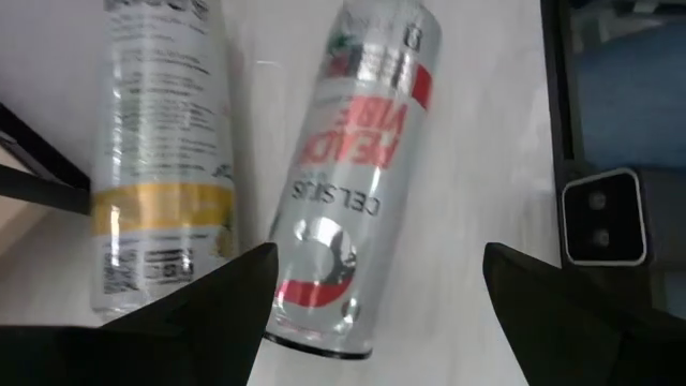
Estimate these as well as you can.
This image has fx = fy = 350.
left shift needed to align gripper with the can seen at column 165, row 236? Yep.
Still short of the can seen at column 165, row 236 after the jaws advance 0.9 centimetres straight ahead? Yep.
